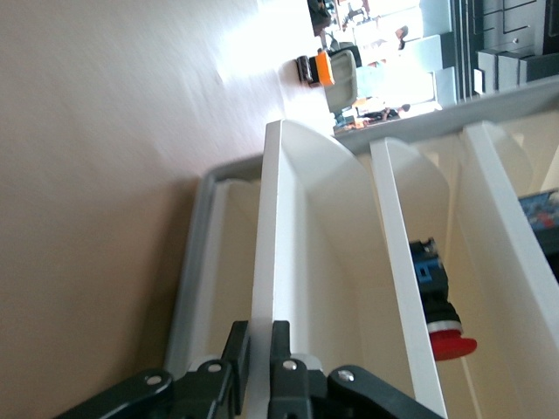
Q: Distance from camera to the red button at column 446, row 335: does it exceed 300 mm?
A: no
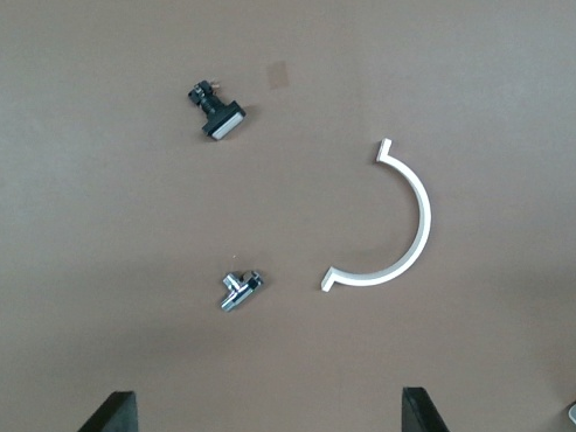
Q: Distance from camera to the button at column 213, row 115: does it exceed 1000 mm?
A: no
